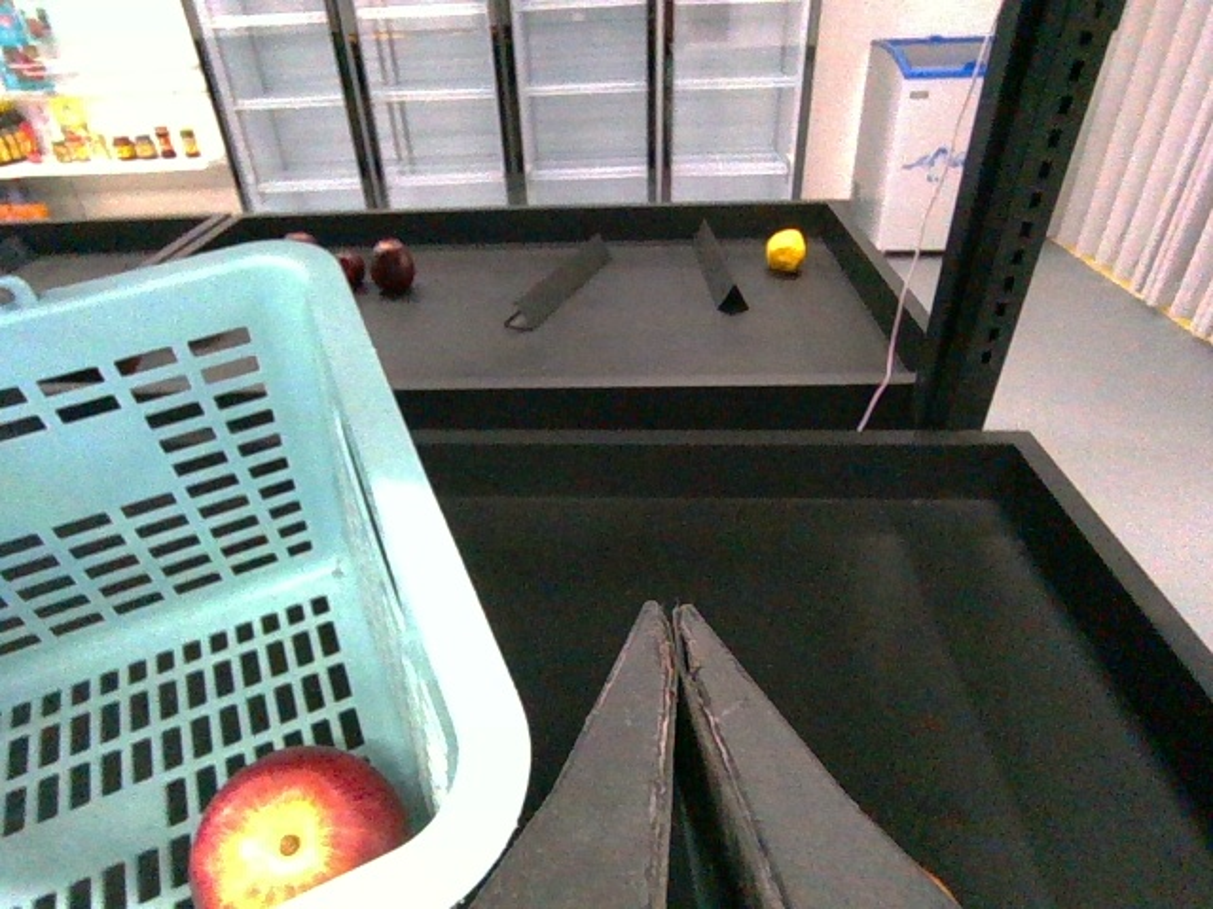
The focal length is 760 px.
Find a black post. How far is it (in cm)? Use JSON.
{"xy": [995, 211], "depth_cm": 66.7}
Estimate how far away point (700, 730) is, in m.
0.078
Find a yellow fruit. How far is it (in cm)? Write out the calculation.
Location: (785, 249)
Opposite edges: (785, 228), (785, 275)
Apparent size = 275 - 228 = 47 px
True size ≈ 8.1 cm
Distance from the camera = focal length × true size / apparent size = 760 × 8.1 / 47 = 131.0 cm
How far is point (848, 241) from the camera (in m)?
1.314
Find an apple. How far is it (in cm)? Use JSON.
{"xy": [289, 826], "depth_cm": 27.1}
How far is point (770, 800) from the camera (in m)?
0.065
